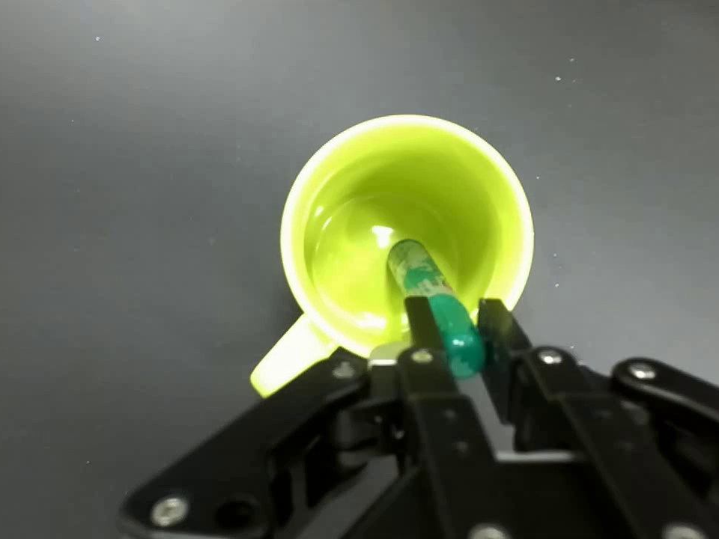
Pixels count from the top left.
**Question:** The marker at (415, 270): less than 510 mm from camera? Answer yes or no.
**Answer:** Yes.

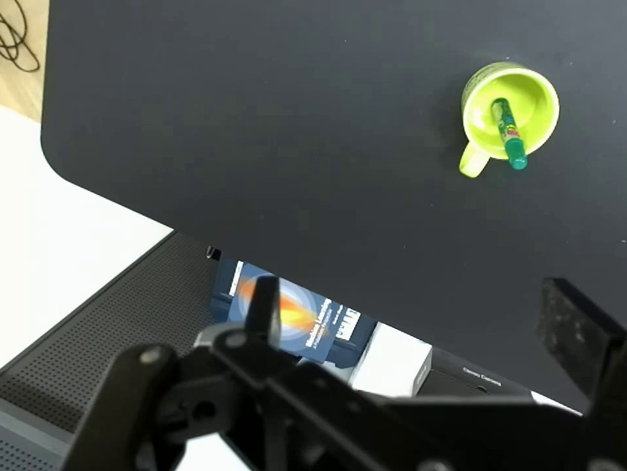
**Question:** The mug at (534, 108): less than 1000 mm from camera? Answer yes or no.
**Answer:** Yes.

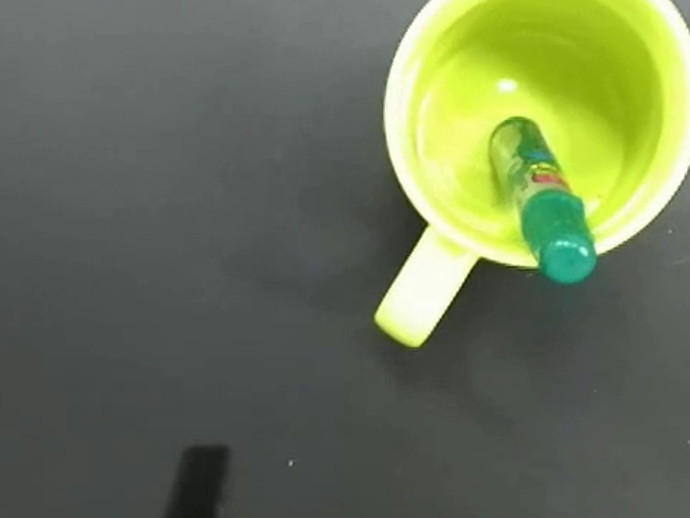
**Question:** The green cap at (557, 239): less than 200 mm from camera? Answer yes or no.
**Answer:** No.

